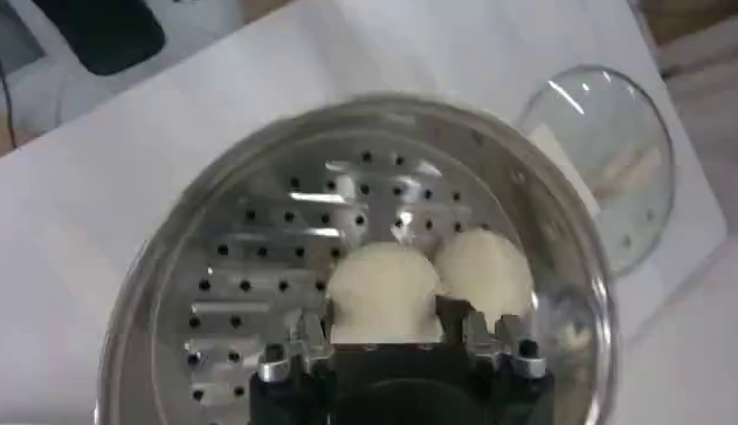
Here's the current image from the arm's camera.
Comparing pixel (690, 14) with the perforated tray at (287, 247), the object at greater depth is pixel (690, 14).
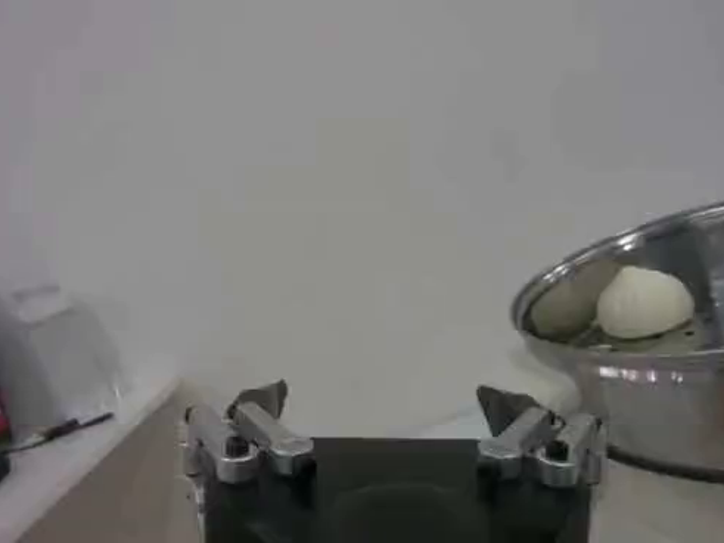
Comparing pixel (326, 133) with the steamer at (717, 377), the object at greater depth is pixel (326, 133).
